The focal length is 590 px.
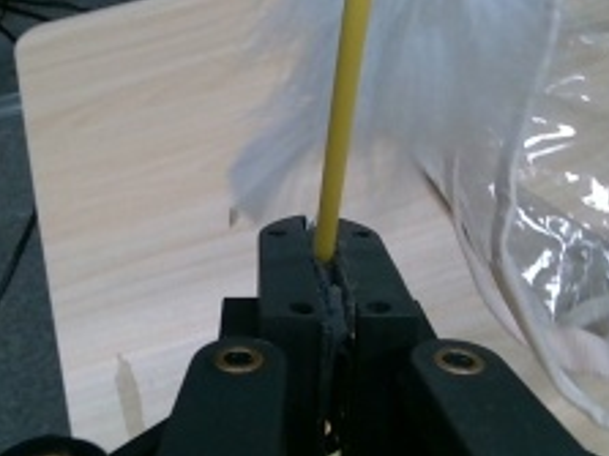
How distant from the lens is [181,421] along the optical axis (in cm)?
6.1

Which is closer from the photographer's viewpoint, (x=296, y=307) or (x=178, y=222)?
(x=296, y=307)

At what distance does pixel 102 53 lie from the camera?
422 millimetres

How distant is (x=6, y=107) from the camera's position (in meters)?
1.243

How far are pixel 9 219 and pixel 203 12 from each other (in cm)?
82.1

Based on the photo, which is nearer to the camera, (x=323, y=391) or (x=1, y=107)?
(x=323, y=391)

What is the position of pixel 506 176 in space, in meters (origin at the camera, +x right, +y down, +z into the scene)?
(0.116, -0.030, 0.353)

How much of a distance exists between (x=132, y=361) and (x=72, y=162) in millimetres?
144

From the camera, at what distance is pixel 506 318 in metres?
0.313

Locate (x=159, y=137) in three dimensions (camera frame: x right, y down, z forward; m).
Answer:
(-0.095, -0.059, 0.380)

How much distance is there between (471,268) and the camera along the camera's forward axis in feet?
1.084

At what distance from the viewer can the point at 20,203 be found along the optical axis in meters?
1.111

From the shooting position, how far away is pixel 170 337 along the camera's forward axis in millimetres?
306

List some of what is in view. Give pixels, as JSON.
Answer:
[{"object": "yellow wand", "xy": [348, 75]}, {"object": "feather", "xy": [446, 34]}]

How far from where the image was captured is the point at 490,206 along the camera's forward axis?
346 millimetres

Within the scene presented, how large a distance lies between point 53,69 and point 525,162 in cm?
32.6

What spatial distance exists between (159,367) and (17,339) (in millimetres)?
793

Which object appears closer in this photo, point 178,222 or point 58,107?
point 178,222
